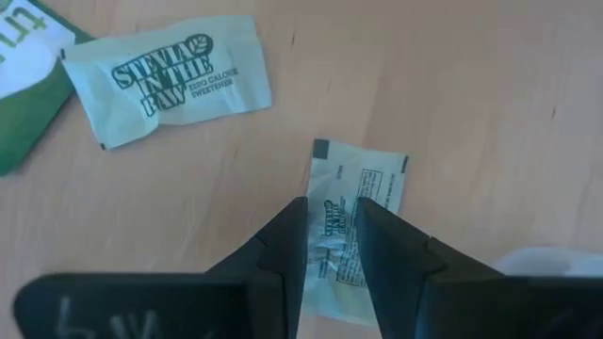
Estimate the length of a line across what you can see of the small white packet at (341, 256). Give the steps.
True size ≈ 6.0 cm
Edges: (330, 316), (362, 149)
Size in the image = √((362 - 330)² + (316 - 149)²) = 170 px
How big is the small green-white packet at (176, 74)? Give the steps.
True size ≈ 5.9 cm
Edges: (81, 100), (261, 52)
Size in the image = √((261 - 81)² + (100 - 52)²) = 186 px
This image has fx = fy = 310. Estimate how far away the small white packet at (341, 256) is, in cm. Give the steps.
Distance = focal length × true size / size in the image = 310 × 6.0 / 170 = 10.9 cm
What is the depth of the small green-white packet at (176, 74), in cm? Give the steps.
Distance = focal length × true size / size in the image = 310 × 5.9 / 186 = 9.8 cm
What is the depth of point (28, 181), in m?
0.097
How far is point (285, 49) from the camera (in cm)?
10.6
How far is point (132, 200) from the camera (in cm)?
10.0
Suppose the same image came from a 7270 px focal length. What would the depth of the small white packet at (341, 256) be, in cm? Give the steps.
Distance = focal length × true size / size in the image = 7270 × 6.0 / 170 = 256.6 cm
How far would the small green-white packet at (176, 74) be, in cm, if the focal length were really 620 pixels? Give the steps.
Distance = focal length × true size / size in the image = 620 × 5.9 / 186 = 19.7 cm
